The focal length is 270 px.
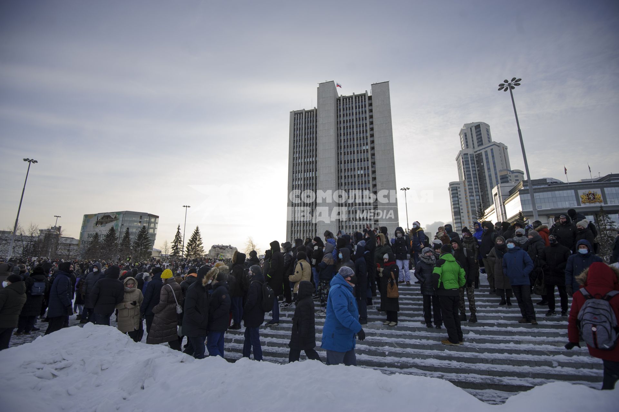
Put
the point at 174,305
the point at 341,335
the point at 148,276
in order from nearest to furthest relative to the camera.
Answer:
the point at 341,335 < the point at 174,305 < the point at 148,276

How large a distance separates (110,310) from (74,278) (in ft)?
21.4

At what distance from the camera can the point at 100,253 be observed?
57.2 m

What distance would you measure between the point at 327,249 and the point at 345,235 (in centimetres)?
88

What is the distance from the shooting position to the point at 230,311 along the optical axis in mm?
7016

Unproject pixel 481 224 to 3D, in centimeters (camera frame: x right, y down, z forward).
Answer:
(715, 75, 1111)

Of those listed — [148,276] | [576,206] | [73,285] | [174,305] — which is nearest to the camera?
[174,305]

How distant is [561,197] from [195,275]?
92.4 metres

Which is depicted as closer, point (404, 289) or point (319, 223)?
point (404, 289)

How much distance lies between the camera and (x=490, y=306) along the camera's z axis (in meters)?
7.71

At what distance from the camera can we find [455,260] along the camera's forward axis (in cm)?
641

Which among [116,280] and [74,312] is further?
[74,312]

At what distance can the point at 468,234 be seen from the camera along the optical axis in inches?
370

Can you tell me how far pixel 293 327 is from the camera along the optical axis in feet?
15.3

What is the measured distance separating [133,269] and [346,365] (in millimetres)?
20698

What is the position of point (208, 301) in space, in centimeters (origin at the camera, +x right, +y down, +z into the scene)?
(-206, 195, 543)

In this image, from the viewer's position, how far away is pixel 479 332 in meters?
6.36

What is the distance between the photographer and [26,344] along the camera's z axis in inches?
197

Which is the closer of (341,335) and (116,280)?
(341,335)

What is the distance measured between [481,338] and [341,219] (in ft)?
240

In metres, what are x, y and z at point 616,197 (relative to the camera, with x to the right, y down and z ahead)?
(78.68, -2.23, 68.44)

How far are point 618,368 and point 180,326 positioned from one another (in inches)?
293

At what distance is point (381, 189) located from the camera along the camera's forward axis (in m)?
76.4
